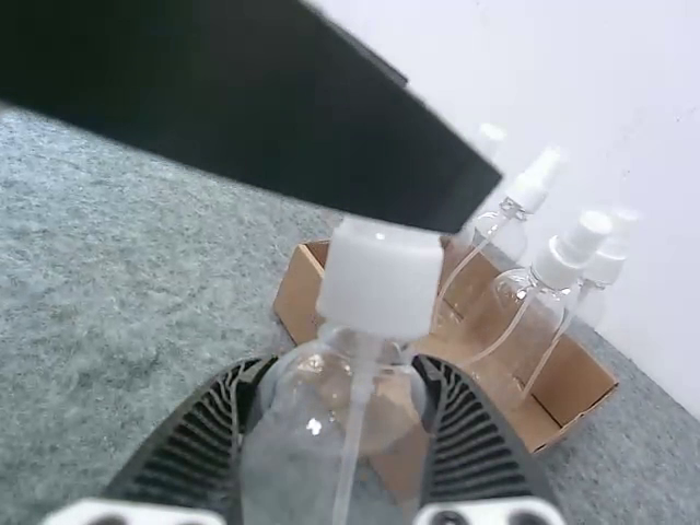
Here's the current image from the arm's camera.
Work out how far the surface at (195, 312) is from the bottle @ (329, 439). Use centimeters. I get 20.0 centimeters.
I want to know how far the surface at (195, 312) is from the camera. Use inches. 11.1 inches or so.
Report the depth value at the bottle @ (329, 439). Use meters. That's 0.103 meters.
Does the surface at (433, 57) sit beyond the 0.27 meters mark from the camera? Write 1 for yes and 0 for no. 1
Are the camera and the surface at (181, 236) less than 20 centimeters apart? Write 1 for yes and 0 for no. 0
